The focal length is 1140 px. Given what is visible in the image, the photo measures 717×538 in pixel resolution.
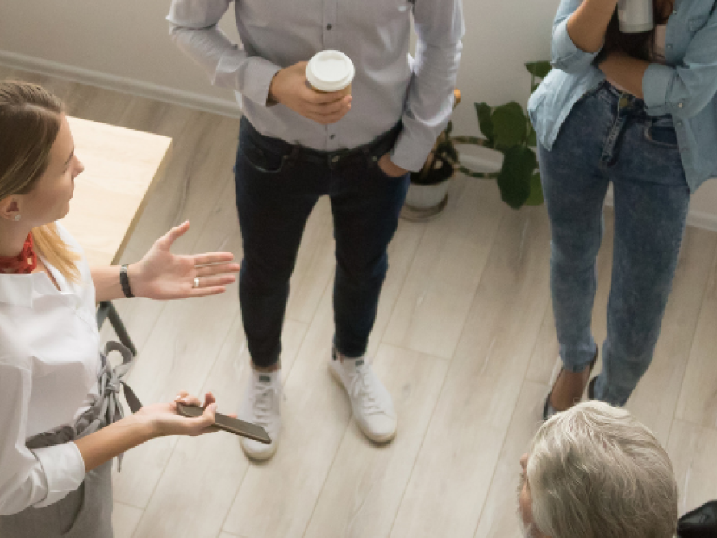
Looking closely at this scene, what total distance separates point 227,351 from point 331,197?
86cm

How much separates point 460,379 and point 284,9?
136 cm

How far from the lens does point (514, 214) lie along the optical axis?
3.71 metres

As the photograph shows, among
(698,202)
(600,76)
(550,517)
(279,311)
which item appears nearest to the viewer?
(550,517)

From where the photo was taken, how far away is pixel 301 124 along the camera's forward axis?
2.36 metres

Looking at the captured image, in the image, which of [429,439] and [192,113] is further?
[192,113]

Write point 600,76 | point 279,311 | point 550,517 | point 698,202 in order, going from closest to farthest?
point 550,517 < point 600,76 < point 279,311 < point 698,202

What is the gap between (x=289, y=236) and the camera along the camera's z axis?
8.54 ft

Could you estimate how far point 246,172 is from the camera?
98.4 inches

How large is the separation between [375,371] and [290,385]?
0.80 ft

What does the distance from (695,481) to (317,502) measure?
39.2 inches

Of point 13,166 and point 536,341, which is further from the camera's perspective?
point 536,341

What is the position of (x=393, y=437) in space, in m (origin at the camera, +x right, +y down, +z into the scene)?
(0.09, 0.45, 3.07)

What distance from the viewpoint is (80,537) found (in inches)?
78.9

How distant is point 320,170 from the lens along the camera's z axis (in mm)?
2429

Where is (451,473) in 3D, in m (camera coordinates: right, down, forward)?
(0.24, 0.54, 3.00)

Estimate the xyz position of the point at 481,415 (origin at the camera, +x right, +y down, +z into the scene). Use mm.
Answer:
(337, 402, 3134)

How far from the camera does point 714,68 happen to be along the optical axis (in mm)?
2168

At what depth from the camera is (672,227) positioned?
2444 mm

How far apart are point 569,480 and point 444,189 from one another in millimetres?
2273

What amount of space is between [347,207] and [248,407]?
0.72m

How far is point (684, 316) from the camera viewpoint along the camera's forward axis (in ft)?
11.2
